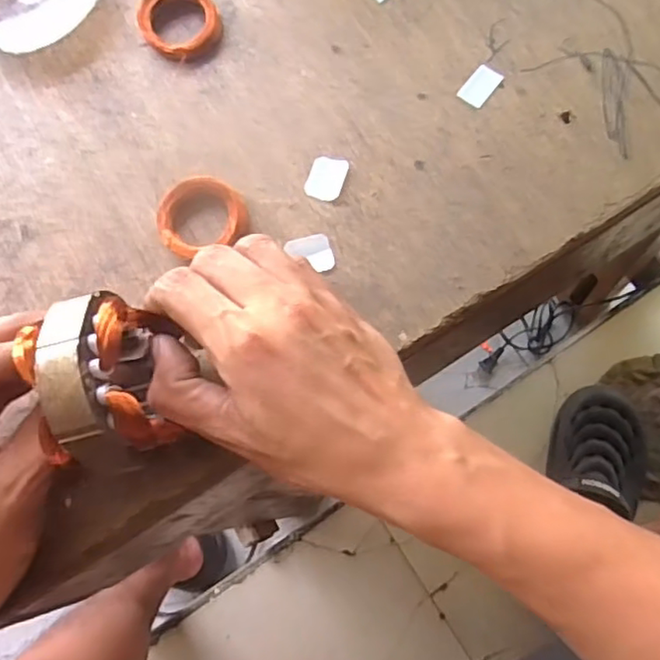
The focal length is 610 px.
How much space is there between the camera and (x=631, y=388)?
0.750 meters

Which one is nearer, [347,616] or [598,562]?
[598,562]

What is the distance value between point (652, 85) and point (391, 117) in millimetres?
150

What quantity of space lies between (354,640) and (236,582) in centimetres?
16.1

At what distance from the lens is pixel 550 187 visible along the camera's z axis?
0.320 m

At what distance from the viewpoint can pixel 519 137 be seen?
0.331m

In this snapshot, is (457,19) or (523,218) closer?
(523,218)

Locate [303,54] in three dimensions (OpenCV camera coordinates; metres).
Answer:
(-0.013, -0.159, 0.362)

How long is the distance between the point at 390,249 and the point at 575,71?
5.92 inches

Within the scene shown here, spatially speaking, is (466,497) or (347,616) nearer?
(466,497)

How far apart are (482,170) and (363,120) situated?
0.073m

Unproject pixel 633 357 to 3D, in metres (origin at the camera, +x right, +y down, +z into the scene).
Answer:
(0.403, 0.037, 0.758)

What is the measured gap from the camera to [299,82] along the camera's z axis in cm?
35.9

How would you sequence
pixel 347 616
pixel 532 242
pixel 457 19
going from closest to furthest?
pixel 532 242
pixel 457 19
pixel 347 616

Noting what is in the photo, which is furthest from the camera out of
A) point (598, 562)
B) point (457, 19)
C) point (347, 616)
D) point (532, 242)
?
point (347, 616)

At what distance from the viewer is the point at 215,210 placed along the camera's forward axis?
1.127 feet

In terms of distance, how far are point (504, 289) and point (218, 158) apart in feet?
0.570

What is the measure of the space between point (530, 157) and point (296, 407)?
0.628ft

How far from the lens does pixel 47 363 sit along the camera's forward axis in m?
0.245

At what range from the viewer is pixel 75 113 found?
376mm

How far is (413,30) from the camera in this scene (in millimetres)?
357

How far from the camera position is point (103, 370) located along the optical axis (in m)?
0.253

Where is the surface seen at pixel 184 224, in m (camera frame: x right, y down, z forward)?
(-0.075, -0.057, 0.346)
